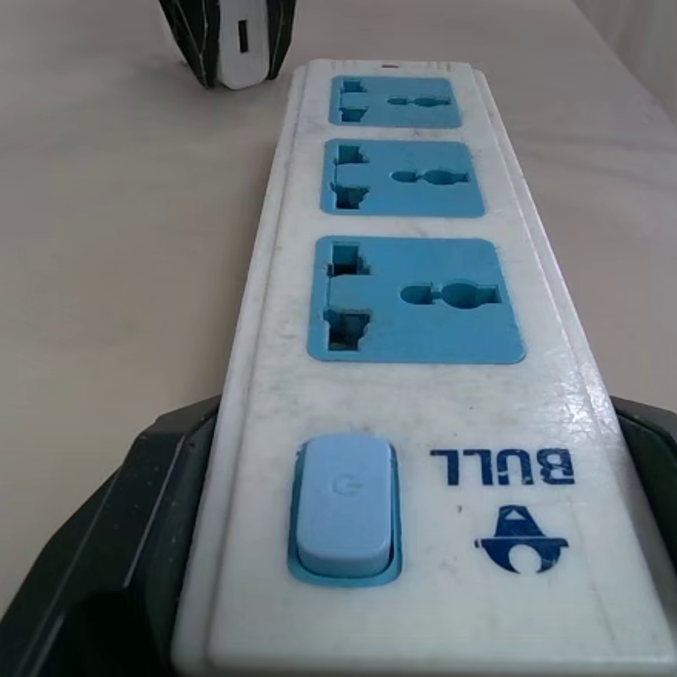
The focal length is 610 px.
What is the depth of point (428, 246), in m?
0.112
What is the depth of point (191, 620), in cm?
6.4
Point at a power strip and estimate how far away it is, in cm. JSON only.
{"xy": [430, 542], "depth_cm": 7.0}
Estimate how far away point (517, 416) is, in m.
0.084
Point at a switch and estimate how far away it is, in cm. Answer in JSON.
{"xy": [343, 522], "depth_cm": 6.8}
